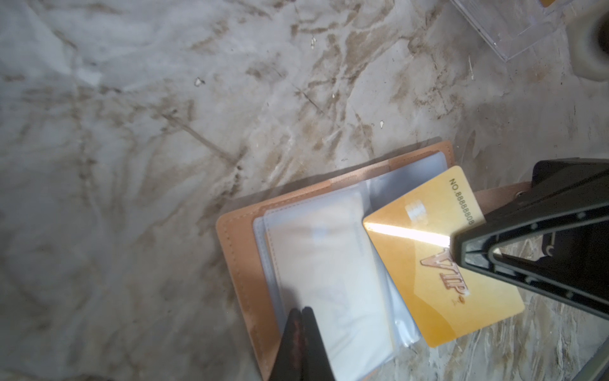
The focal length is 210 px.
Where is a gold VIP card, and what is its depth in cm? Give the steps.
Location: (455, 300)
Edges: (410, 192), (478, 329)
Size in pixels = √((478 − 410)² + (329 − 192)²) = 153 px
Real size ≈ 8.2 cm
Depth = focal length × real size / size in pixels = 210 × 8.2 / 153 = 11.3 cm
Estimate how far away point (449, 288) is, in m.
0.116
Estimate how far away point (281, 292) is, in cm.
9.8
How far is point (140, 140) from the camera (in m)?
0.082
